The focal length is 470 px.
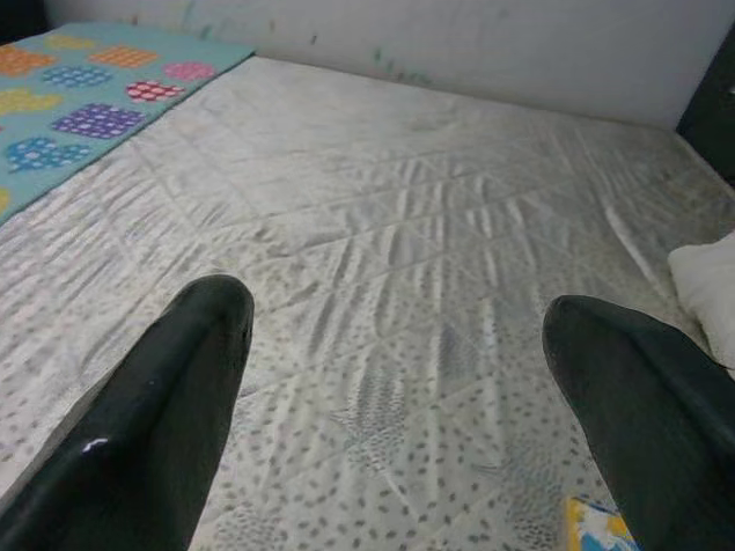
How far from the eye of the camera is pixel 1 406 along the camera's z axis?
0.427 m

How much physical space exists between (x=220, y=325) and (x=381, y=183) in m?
0.776

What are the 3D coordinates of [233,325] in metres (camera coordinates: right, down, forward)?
(-0.025, 0.010, 0.089)

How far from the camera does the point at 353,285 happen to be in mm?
614

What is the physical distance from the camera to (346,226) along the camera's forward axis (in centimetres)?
71.8

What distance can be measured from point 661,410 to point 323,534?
0.369 m

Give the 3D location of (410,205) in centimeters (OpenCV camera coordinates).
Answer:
(7.2, -11.8, 79.1)

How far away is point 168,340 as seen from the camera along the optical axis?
73 mm

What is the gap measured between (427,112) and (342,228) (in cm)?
57.6

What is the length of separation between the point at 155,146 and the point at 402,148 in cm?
46.8

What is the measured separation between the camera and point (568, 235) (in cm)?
78.5

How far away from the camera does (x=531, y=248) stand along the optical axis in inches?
29.13

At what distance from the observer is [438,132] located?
3.463ft

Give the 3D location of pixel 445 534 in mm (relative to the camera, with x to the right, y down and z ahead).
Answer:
(64, 213, 385)

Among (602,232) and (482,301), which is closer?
(482,301)

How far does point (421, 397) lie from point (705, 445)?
44.3 centimetres

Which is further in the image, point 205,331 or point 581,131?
point 581,131

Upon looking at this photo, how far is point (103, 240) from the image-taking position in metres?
0.625

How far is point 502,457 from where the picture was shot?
0.446 m

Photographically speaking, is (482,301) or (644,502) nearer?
(644,502)

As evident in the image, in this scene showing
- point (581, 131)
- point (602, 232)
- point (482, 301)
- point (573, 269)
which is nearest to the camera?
point (482, 301)

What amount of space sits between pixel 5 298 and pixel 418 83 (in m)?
1.114

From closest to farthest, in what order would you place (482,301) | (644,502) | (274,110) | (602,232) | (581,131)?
(644,502), (482,301), (602,232), (274,110), (581,131)
